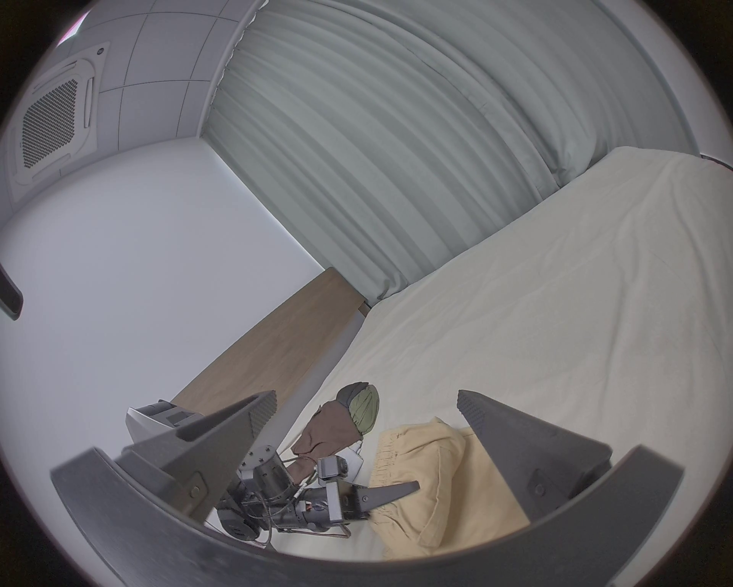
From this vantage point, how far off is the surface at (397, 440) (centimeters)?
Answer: 23.3 cm
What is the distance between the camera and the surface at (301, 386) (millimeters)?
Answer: 1003 mm
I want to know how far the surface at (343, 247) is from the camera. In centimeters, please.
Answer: 142.9 cm
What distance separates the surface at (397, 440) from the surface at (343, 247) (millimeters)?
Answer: 1329 mm
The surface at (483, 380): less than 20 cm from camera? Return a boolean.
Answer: false
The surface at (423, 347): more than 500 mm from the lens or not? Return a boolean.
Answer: true
